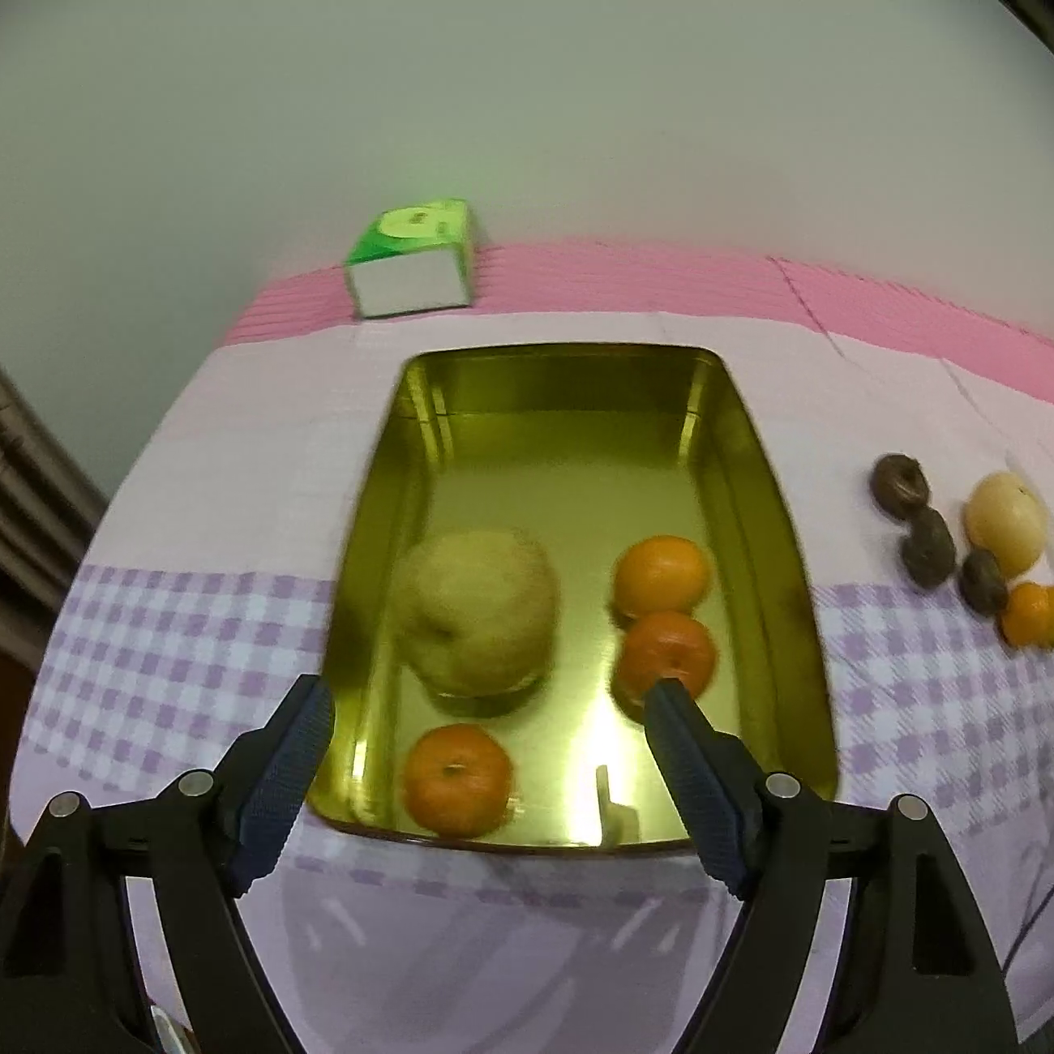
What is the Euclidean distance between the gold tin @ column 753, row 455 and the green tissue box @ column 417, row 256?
28.2 cm
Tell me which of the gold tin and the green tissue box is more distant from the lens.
the green tissue box
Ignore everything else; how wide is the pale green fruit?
5.6 cm
